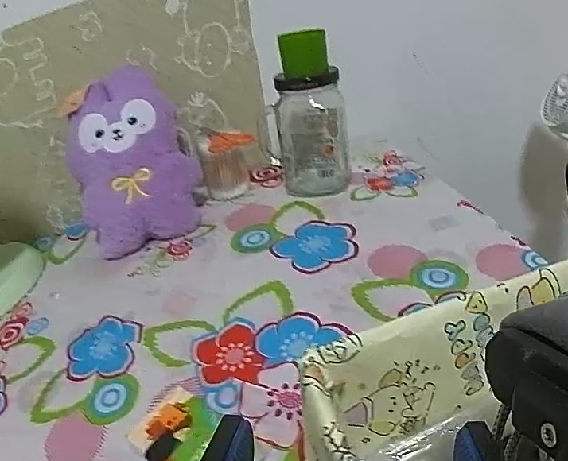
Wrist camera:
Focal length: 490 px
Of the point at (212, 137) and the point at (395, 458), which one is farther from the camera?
The point at (212, 137)
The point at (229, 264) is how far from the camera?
0.473 m
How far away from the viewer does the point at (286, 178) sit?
0.566 m
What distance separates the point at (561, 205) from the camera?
0.878 m
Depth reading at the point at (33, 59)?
0.537 m
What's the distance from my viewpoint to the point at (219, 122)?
0.645 m
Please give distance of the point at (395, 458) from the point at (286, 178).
0.381 m
